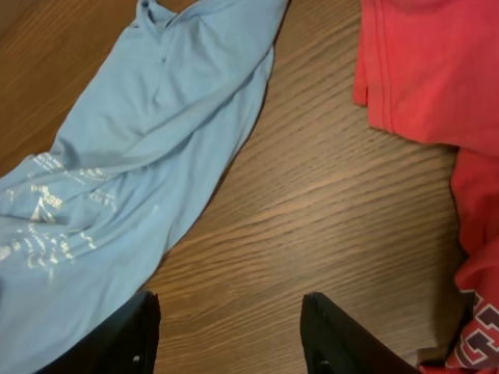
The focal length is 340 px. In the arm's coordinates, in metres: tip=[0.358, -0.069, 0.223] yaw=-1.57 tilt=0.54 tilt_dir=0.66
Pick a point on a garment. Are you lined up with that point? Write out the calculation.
Garment: pixel (22, 268)
Where the gripper would land: (317, 222)
Gap right in the picture ≈ -0.372 m
Gap up in the picture ≈ -0.079 m
Picture right, in the arm's axes = (cos(yaw), sin(yaw)) = (cos(-1.57), sin(-1.57)) = (0.001, -1.000)
Picture up, in the arm's axes = (-sin(yaw), cos(yaw)) = (1.000, 0.001)
Move = gap right · picture right + gap up · picture up = -0.372 · (0.001, -1.000) + (-0.079) · (1.000, 0.001) = (-0.079, 0.372) m
Target = tip + move = (0.358, -0.069) + (-0.079, 0.372) = (0.279, 0.303) m
Length of the move = √((-0.079)² + 0.372²) = 0.380 m
Lined up (within 0.02 m)? 0.380 ≥ 0.02, so no
